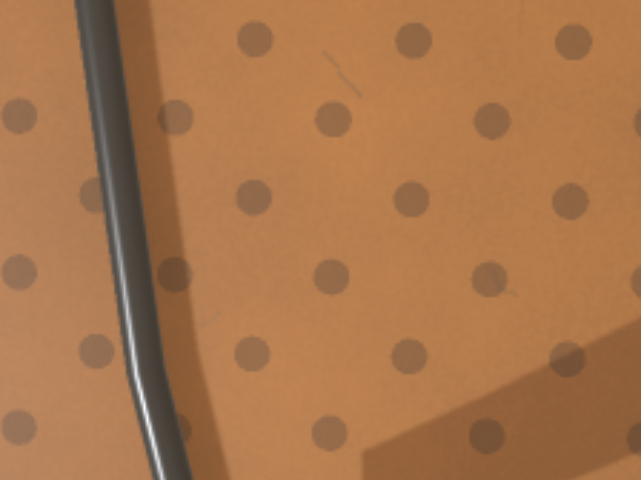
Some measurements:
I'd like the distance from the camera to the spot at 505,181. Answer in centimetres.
14.5 cm
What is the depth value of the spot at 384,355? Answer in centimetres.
14.8 cm
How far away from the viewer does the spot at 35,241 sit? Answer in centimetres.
15.0 cm
